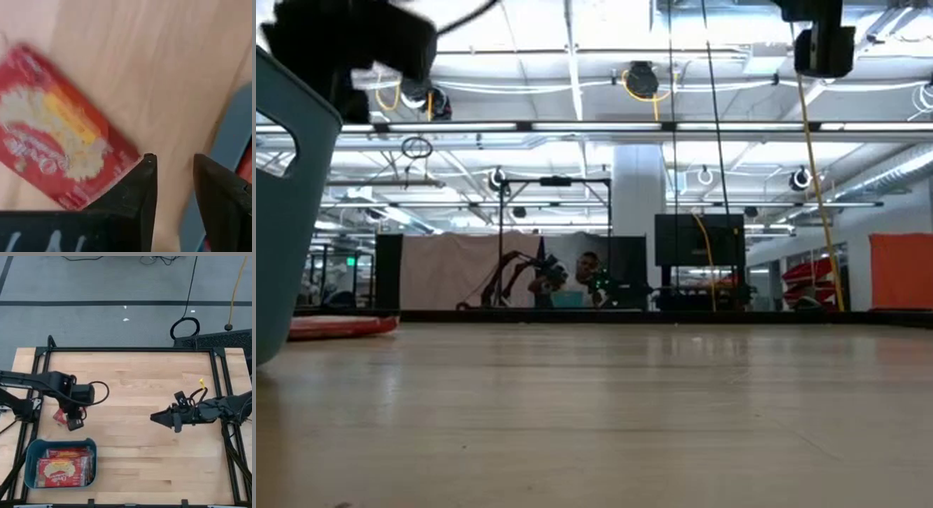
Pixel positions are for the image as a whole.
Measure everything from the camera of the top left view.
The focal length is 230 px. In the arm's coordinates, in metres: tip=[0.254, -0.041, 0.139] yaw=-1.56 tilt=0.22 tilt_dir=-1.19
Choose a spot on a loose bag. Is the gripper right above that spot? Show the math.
Loose bag: at (36, 129)
Where the gripper would land: (138, 111)
Offset right in the image ≈ -0.104 m
Offset up in the image ≈ -0.013 m
Image right, in the arm's axes = (cos(yaw), sin(yaw)) = (cos(-1.56), sin(-1.56)) = (0.011, -1.000)
Image up, in the arm's axes = (-sin(yaw), cos(yaw)) = (1.000, 0.011)
Move = offset right · image right + offset up · image up = -0.104 · (0.011, -1.000) + (-0.013) · (1.000, 0.011) = (-0.014, 0.104) m
New position = tip + move = (0.254, -0.041) + (-0.014, 0.104) = (0.240, 0.063) m
Length of the move = √((-0.014)² + 0.104²) = 0.105 m
Lined up (within 0.02 m)? 0.105 ≥ 0.02, so no
